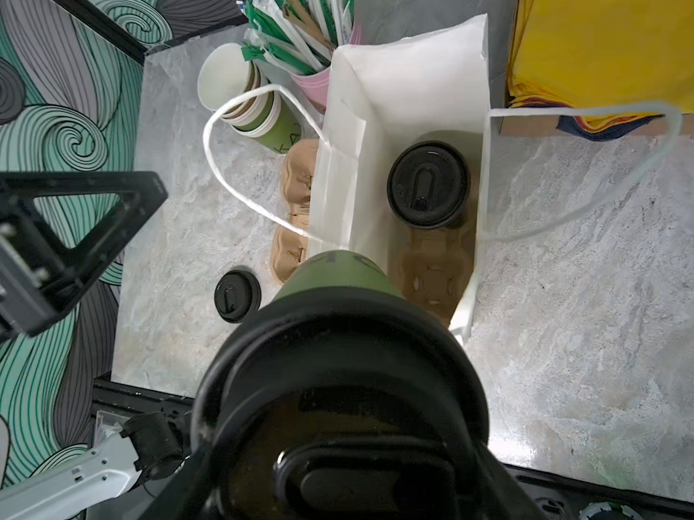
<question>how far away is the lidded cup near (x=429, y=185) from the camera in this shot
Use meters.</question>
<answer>0.342</answer>
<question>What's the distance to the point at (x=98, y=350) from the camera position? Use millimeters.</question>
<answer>705</answer>
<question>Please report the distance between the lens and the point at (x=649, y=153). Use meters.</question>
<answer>0.400</answer>
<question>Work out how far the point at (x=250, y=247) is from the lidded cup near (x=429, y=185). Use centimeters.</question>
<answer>36.6</answer>
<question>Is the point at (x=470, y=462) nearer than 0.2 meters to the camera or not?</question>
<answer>Yep.</answer>
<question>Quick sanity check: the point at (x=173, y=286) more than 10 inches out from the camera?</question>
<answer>Yep.</answer>
